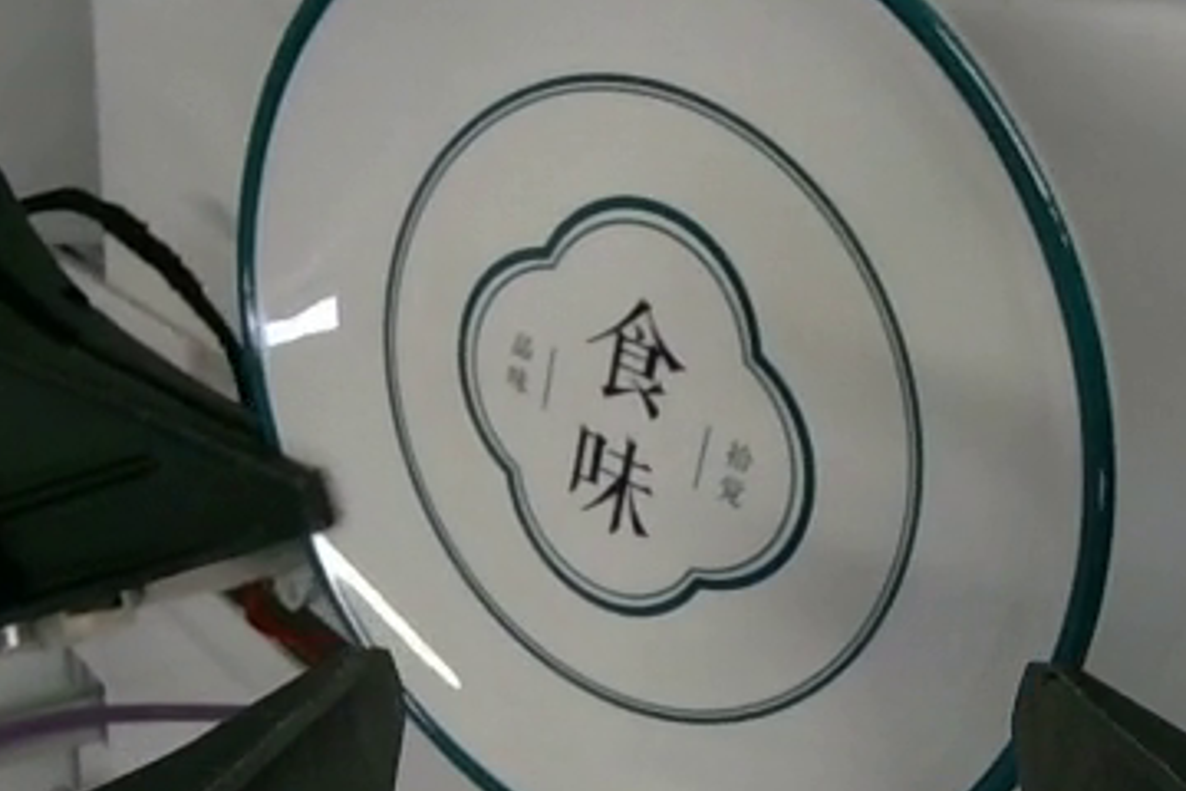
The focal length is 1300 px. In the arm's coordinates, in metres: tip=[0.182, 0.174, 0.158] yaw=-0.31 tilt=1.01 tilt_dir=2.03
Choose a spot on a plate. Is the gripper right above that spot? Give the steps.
Plate: at (673, 327)
Where the gripper would land: (943, 610)
Offset right in the image ~ -0.045 m
Offset up in the image ~ 0.037 m
Image right, in the arm's axes = (cos(yaw), sin(yaw)) = (cos(-0.31), sin(-0.31)) = (0.952, -0.305)
Image up, in the arm's axes = (-sin(yaw), cos(yaw)) = (0.305, 0.952)
Move = offset right * image right + offset up * image up = -0.045 * (0.952, -0.305) + 0.037 * (0.305, 0.952) = (-0.032, 0.049) m
Goal = tip + move = (0.182, 0.174) + (-0.032, 0.049) = (0.150, 0.223) m
Distance to move = sqrt((-0.032)**2 + 0.049**2) = 0.059 m
Lined up (within 0.02 m)? 0.059 >= 0.02, so no
